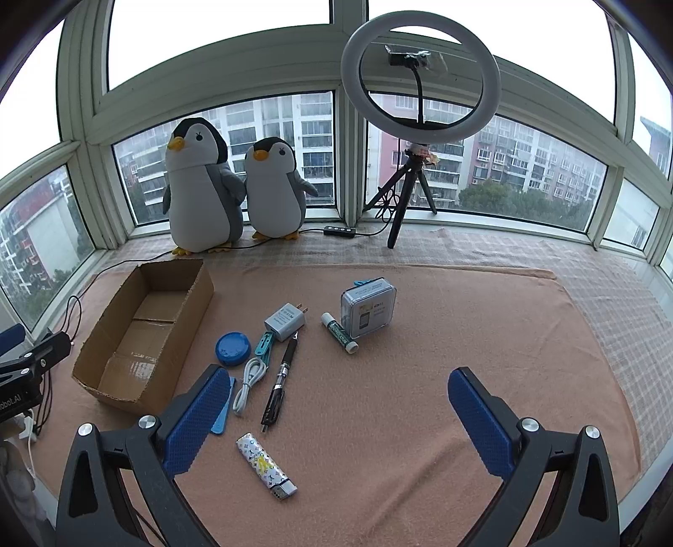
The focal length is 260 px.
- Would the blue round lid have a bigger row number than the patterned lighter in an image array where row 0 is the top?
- no
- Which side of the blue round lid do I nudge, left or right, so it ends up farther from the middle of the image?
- right
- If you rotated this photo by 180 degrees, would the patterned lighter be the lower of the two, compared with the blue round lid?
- no
